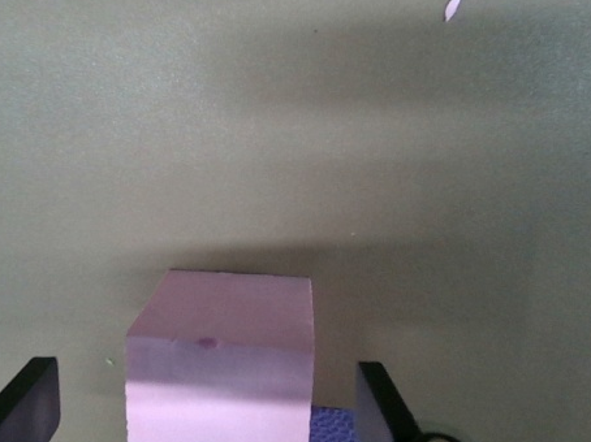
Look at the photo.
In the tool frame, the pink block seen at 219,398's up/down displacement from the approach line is 0.4 centimetres down.
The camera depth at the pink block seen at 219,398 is 16.6 centimetres.
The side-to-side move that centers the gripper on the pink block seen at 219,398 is 0.4 centimetres right.
